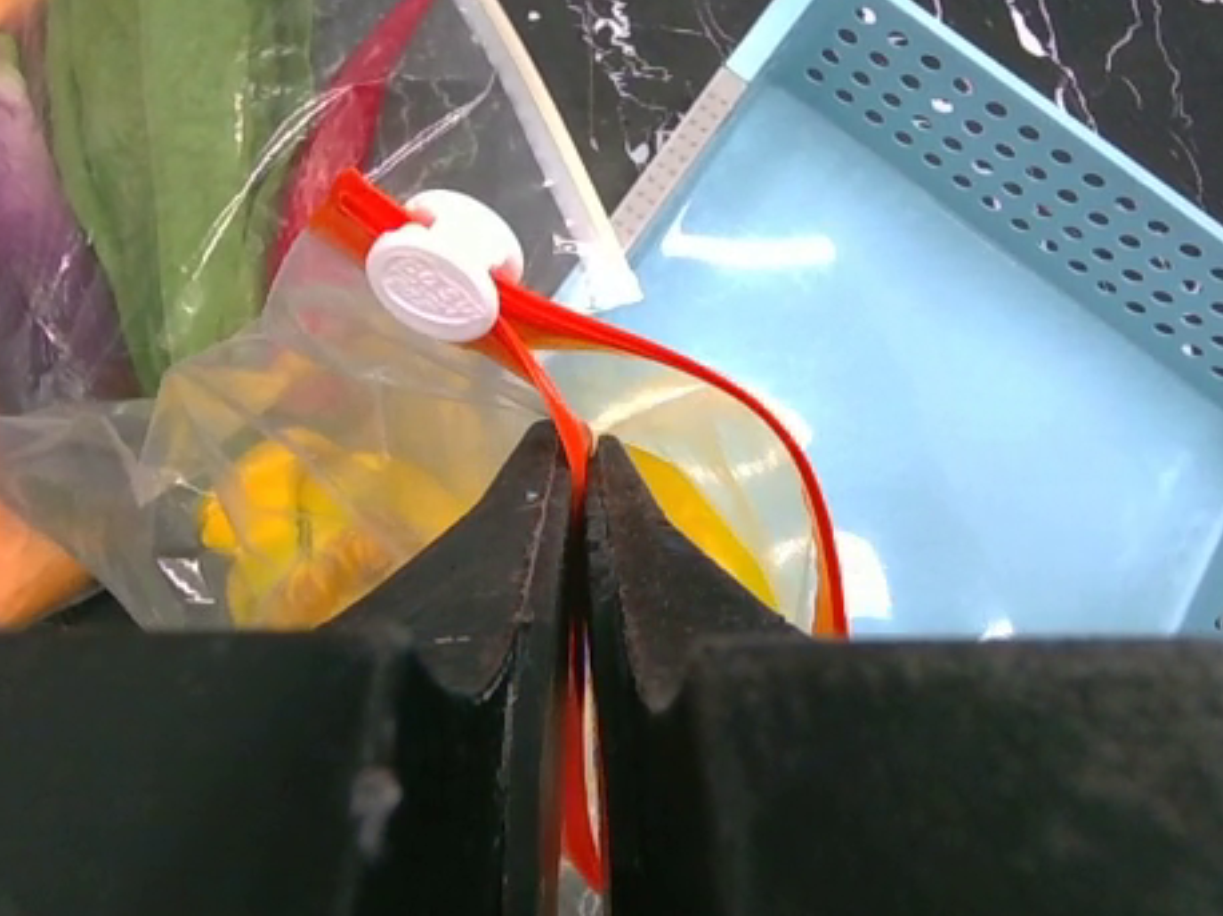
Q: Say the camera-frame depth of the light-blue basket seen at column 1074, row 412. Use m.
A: approximately 0.434 m
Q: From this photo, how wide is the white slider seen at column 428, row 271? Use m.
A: approximately 0.014 m
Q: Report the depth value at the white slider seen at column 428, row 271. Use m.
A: approximately 0.117 m
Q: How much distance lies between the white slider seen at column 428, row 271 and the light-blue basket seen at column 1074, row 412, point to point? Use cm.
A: approximately 38.9 cm
